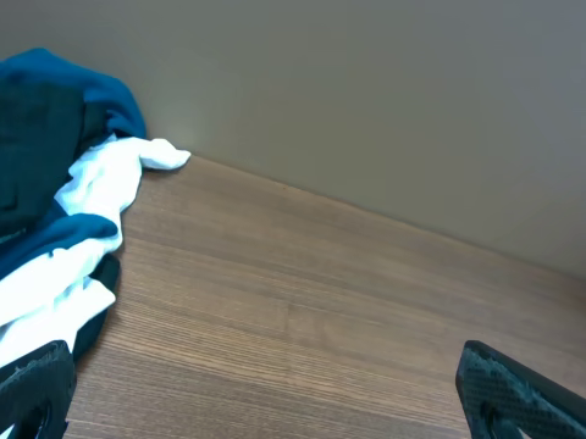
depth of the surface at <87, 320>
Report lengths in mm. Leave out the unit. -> 266
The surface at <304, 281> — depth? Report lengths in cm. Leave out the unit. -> 43.0
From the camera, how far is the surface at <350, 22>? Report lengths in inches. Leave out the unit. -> 19.7
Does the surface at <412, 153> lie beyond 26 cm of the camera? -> Yep.
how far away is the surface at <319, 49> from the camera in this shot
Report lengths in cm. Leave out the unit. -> 51.8
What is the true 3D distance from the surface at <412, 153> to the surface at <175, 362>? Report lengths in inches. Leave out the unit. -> 18.3
